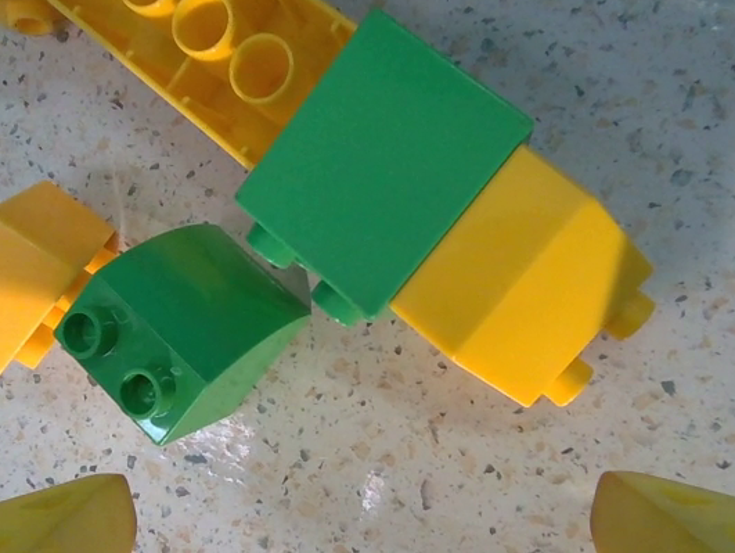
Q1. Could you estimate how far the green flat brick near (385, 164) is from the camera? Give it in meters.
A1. That's 0.085 meters.

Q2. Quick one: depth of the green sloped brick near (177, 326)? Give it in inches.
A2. Looks like 3.8 inches.

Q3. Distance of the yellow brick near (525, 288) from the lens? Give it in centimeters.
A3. 8.1 centimeters or so.

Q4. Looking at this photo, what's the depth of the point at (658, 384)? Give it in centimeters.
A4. I'd estimate 10.4 centimeters.

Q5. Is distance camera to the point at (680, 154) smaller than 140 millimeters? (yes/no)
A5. Yes

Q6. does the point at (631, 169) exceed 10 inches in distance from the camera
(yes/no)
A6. No

